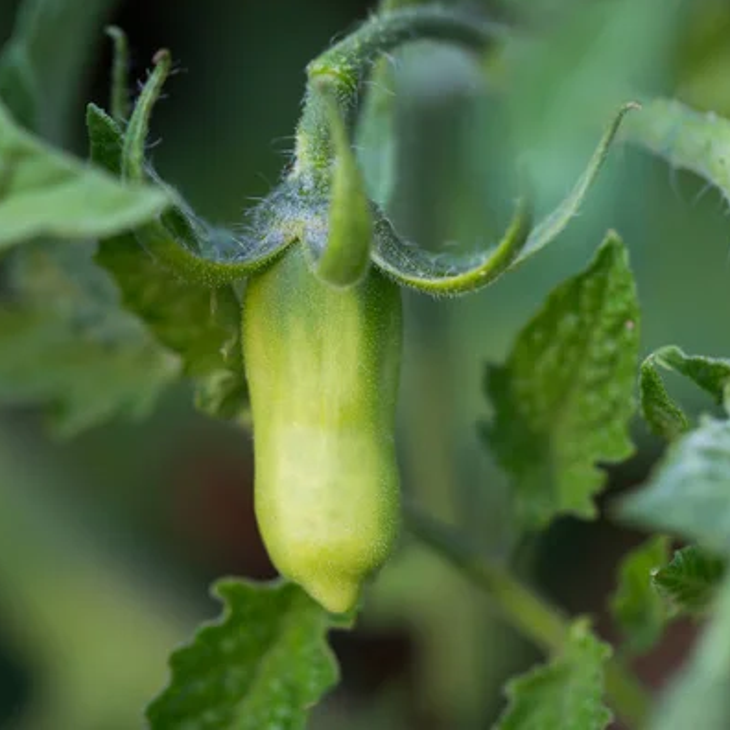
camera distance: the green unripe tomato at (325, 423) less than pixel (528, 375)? yes
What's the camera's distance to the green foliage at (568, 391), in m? 0.201 m
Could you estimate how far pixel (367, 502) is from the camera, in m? 0.175 m
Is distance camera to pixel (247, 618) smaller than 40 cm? yes
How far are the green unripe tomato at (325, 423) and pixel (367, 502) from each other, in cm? 0.7 cm
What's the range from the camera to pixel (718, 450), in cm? 16.3 cm
